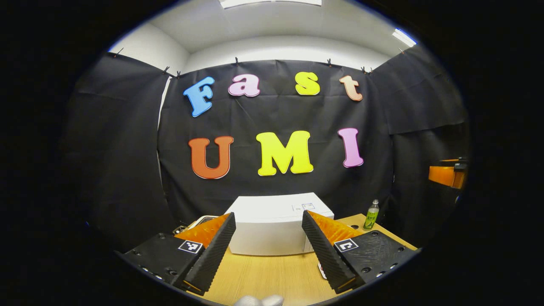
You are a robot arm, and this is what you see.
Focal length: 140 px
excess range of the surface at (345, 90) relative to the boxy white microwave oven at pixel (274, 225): 41.9 cm
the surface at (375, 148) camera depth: 73.5 cm
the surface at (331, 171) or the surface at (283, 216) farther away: the surface at (331, 171)
